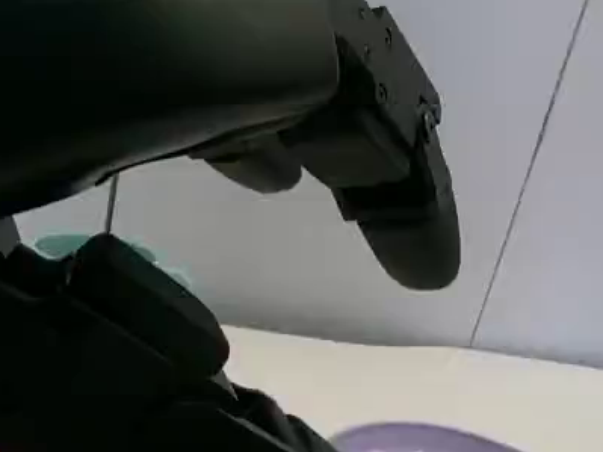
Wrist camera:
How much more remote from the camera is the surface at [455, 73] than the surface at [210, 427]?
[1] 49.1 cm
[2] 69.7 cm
1
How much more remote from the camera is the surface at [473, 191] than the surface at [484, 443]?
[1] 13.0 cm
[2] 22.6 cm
2
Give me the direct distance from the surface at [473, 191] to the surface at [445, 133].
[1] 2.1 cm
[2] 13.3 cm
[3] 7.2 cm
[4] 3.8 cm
3
